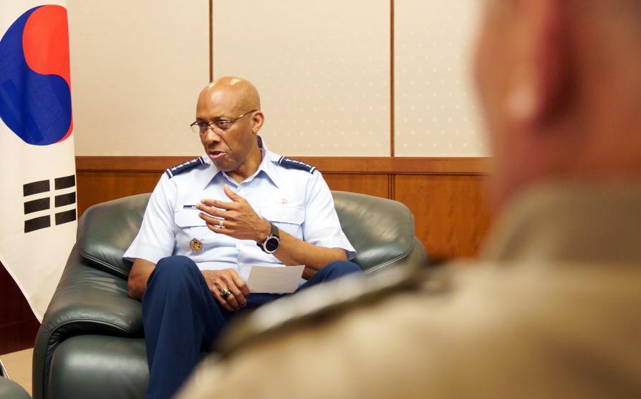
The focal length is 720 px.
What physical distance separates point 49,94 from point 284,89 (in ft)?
4.55

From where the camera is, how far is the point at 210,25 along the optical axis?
177 inches

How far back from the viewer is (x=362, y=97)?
4.25 meters

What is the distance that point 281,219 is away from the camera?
278 centimetres

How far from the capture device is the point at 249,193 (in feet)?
9.39

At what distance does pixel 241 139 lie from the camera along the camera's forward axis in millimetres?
2873

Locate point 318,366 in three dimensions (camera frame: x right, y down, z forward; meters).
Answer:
(0.00, 0.06, 0.24)

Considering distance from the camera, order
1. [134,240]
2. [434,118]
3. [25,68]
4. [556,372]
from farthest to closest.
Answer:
[434,118] > [25,68] > [134,240] > [556,372]

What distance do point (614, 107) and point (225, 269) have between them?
90.0 inches

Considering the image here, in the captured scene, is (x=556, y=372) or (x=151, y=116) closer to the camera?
(x=556, y=372)

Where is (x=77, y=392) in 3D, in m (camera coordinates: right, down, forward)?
(-0.74, 0.59, 2.20)

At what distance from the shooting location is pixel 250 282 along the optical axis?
2.44 metres

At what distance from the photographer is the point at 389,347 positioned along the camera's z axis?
0.79 feet

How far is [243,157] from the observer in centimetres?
288

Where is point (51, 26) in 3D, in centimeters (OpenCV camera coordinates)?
(-134, -86, 359)

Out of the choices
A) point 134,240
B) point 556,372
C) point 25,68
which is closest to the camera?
point 556,372

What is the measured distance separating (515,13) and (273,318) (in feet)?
0.48

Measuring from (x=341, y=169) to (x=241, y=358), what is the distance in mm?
4030

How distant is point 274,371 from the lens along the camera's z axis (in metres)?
0.25

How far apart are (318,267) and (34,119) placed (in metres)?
1.81

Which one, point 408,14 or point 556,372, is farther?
point 408,14

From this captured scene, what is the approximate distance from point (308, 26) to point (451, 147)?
1.12 meters

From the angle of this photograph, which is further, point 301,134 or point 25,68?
point 301,134
